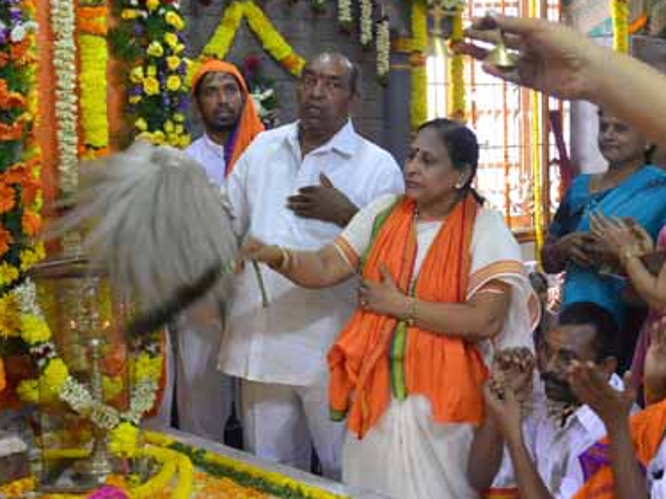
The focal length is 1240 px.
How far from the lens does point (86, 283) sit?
4.57 m

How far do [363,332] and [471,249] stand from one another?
470 millimetres

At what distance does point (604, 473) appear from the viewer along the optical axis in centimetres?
308

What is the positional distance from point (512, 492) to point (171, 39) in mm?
2465

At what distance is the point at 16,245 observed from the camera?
464 centimetres

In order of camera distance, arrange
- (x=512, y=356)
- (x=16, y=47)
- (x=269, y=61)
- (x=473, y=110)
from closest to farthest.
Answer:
1. (x=512, y=356)
2. (x=16, y=47)
3. (x=269, y=61)
4. (x=473, y=110)

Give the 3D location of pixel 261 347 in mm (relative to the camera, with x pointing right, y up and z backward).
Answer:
(-279, -383, -4888)

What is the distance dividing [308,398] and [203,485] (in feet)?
1.95

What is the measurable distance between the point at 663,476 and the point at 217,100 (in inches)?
130

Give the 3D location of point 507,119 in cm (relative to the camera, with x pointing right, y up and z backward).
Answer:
(162, 121, -1153)

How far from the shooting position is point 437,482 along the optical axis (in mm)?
4013

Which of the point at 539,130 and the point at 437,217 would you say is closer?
the point at 437,217

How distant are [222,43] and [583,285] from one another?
4660 mm

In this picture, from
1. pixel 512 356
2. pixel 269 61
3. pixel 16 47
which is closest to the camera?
pixel 512 356

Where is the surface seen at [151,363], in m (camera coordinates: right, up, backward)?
(-0.73, -0.46, -5.04)

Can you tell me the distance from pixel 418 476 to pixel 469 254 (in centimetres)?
74

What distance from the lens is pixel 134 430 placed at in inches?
180

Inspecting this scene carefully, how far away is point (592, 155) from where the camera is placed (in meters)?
10.3

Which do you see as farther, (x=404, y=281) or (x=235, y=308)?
(x=235, y=308)

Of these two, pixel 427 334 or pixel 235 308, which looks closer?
pixel 427 334

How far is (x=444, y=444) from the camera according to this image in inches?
157

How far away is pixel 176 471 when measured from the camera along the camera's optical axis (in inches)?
182

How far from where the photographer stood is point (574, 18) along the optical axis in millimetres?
9553
